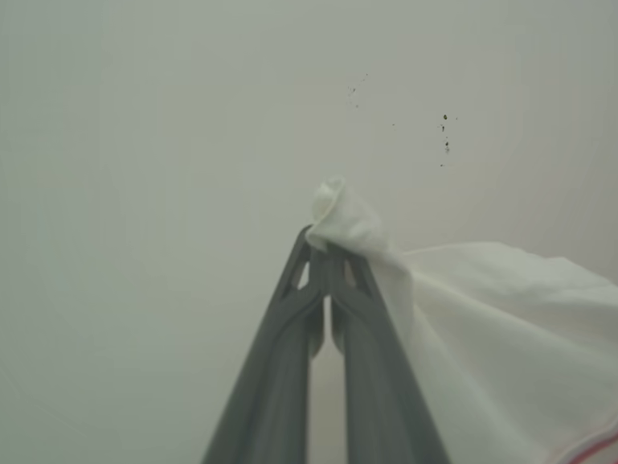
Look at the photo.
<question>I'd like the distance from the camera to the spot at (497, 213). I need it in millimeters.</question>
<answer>382 millimeters</answer>
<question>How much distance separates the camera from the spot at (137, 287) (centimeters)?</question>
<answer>39.6 centimeters</answer>
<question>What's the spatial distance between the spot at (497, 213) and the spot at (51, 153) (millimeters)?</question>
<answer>443 millimeters</answer>
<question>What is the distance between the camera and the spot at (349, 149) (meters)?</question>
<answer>0.386 meters</answer>
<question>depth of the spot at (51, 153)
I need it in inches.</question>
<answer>15.5 inches</answer>
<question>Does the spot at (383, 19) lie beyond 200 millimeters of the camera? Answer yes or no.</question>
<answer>yes</answer>
